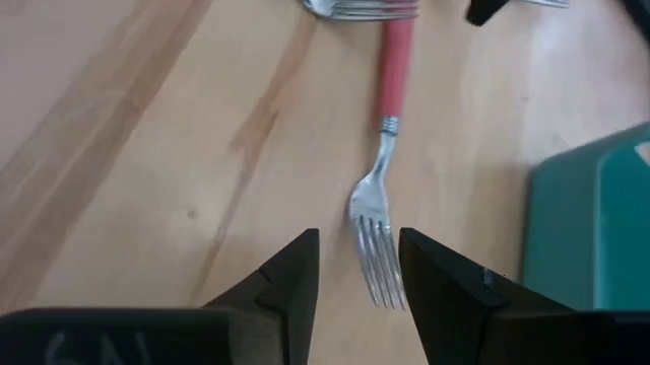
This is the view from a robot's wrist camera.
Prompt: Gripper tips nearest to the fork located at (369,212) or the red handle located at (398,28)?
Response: the fork

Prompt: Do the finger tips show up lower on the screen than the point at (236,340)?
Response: no

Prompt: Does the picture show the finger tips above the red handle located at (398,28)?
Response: no

